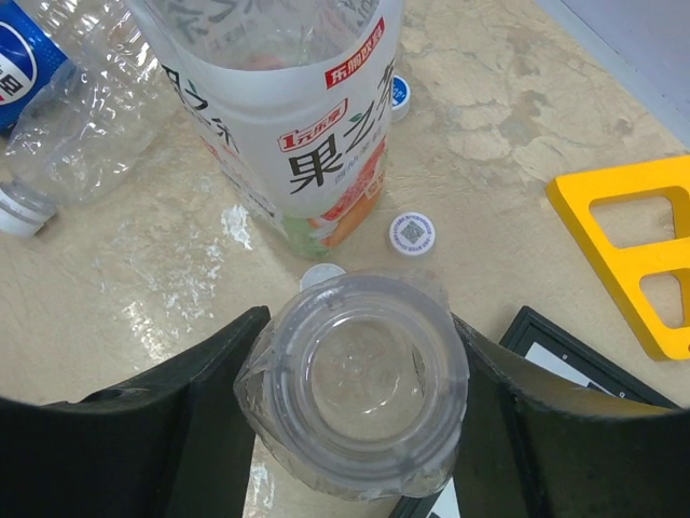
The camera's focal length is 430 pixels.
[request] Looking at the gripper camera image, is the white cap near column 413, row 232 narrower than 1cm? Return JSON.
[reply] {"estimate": false}
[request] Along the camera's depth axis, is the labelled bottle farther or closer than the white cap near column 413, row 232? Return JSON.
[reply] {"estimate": "closer"}
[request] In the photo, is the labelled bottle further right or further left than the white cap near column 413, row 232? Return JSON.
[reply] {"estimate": "left"}
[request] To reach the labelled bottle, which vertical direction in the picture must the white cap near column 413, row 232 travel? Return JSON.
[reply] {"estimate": "up"}
